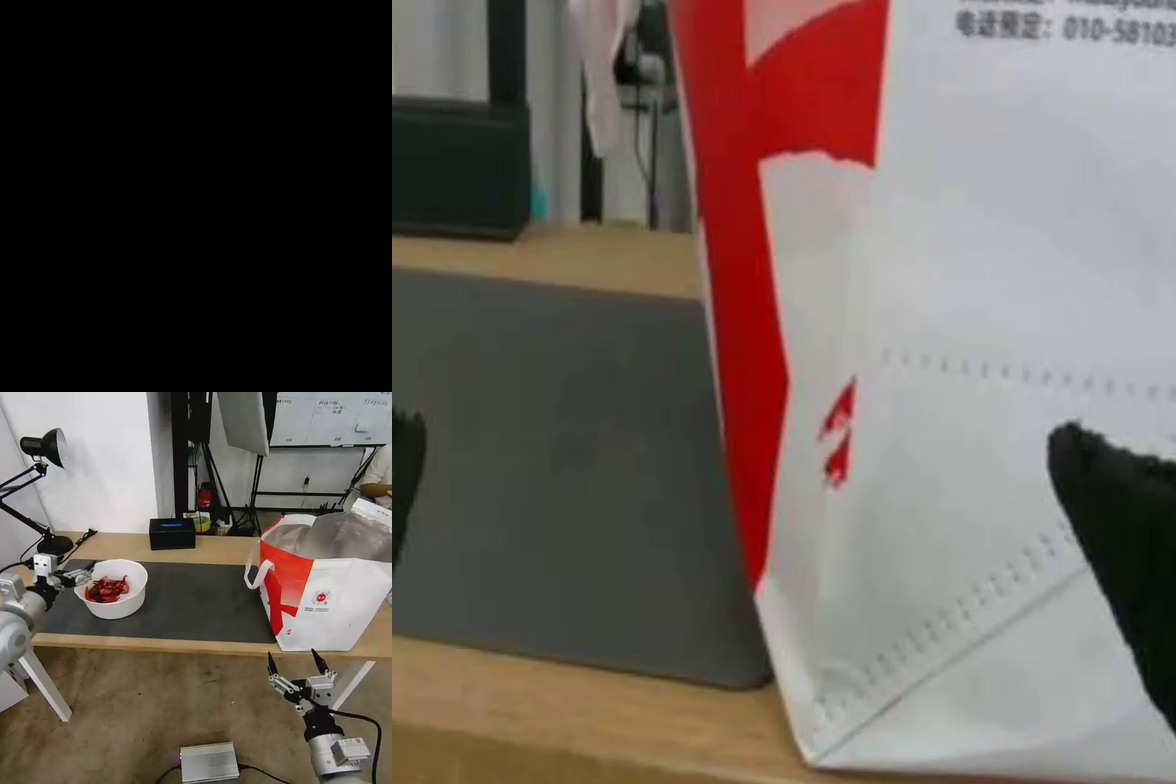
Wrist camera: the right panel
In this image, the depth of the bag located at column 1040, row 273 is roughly 194mm.
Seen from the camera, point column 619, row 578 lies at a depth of 268mm.
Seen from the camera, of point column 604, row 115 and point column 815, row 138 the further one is point column 604, row 115.
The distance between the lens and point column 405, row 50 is 828mm.
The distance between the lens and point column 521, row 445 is 345mm.
